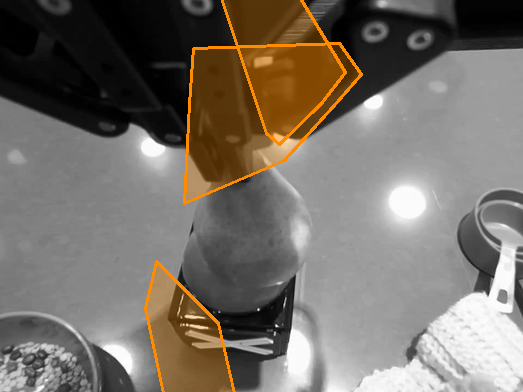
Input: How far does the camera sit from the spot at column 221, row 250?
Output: around 7.4 inches
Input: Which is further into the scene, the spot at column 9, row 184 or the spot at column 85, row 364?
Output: the spot at column 9, row 184
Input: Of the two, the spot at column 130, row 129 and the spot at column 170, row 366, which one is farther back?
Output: the spot at column 130, row 129
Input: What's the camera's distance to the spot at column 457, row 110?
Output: around 21.8 inches
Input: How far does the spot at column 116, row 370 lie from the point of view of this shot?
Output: around 14.2 inches
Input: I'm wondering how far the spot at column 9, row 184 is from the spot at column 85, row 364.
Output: around 9.4 inches
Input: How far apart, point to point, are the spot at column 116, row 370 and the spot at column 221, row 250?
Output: around 9.4 inches
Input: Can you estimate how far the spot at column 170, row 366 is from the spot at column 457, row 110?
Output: around 19.4 inches
